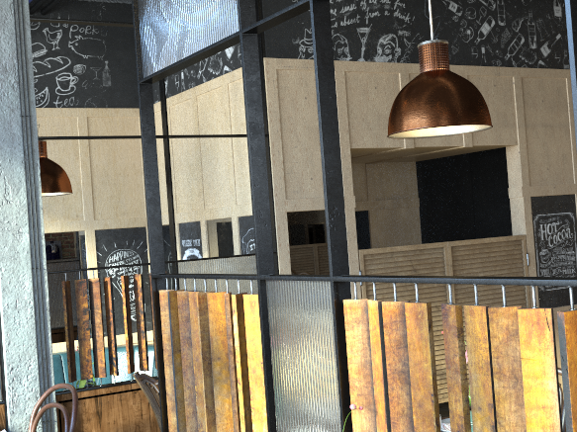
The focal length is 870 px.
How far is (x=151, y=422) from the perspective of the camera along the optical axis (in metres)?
4.47

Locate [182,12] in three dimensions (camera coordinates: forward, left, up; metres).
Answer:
(2.68, 0.33, 0.63)

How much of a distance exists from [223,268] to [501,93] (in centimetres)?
238

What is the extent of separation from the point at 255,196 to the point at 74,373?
91.4 inches

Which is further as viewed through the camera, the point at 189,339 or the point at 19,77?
the point at 19,77

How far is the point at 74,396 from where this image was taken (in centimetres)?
380

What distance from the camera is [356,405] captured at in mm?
2013

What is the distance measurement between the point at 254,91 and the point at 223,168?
3083 mm

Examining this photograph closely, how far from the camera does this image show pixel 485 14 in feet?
19.3

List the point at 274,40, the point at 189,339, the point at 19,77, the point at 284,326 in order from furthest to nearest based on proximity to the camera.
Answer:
the point at 274,40, the point at 19,77, the point at 189,339, the point at 284,326

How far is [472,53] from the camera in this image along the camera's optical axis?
19.0ft

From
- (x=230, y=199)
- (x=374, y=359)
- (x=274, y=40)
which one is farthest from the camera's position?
(x=230, y=199)

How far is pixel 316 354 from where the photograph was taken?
2.15m

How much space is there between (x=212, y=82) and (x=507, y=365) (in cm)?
410

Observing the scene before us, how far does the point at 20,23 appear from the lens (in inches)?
164

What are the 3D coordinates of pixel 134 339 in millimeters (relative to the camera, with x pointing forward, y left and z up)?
(6283, 1120, -899)

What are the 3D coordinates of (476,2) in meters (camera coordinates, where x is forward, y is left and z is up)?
(5.84, -1.24, 1.41)

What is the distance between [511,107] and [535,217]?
77 cm

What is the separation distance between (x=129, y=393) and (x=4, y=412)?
0.63 metres

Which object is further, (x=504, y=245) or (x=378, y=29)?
(x=504, y=245)

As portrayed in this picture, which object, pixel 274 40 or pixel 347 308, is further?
pixel 274 40

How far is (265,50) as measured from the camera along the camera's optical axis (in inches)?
195

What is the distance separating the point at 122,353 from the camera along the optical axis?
233 inches
